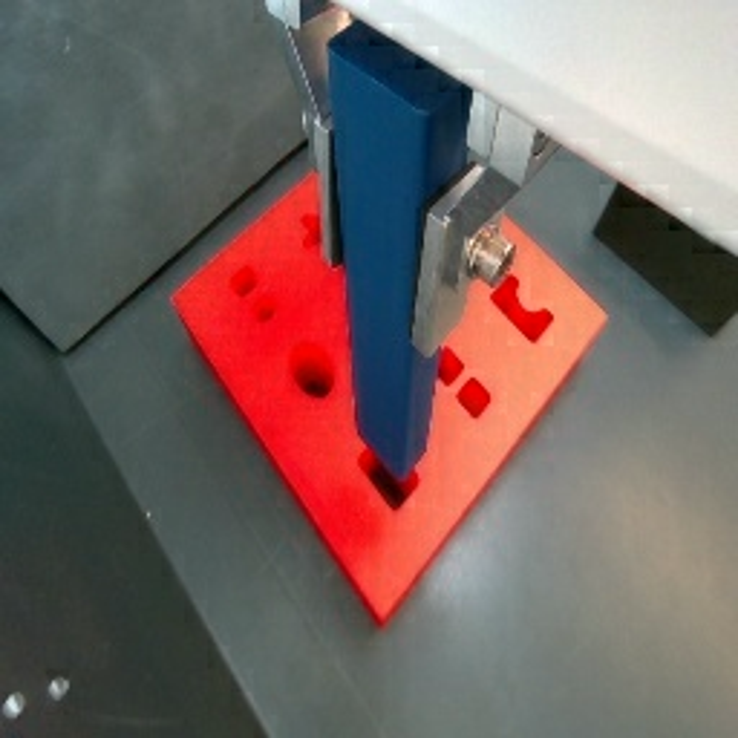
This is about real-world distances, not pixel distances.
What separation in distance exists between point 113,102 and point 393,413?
33.0cm

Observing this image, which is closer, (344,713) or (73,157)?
(344,713)

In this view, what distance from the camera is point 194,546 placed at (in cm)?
31.8

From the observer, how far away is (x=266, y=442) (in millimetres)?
292

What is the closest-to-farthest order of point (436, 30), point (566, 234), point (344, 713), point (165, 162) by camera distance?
point (436, 30) < point (344, 713) < point (165, 162) < point (566, 234)

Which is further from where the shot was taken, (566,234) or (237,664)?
(566,234)

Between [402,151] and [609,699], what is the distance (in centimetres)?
30.1

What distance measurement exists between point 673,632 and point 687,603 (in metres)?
0.02

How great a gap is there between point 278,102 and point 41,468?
30.6 cm

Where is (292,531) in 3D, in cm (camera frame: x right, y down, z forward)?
(-4.8, 8.5, 32.0)

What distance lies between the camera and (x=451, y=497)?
0.911ft

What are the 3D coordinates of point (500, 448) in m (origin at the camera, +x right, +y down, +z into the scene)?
(0.089, 0.036, 0.288)

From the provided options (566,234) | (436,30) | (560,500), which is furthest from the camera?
(566,234)

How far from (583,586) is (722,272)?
0.688 ft

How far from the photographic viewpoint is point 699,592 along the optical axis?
303 millimetres

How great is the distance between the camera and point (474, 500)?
278 mm

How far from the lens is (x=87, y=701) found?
195 mm

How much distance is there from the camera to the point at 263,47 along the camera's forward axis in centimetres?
41.2

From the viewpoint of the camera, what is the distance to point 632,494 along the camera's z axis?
32.6 cm

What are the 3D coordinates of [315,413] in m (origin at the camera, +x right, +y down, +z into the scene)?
(-0.029, 0.020, 0.299)

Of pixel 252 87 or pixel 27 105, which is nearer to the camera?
pixel 27 105

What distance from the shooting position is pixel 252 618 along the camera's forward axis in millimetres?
300

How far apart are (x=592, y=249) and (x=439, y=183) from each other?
0.35 meters
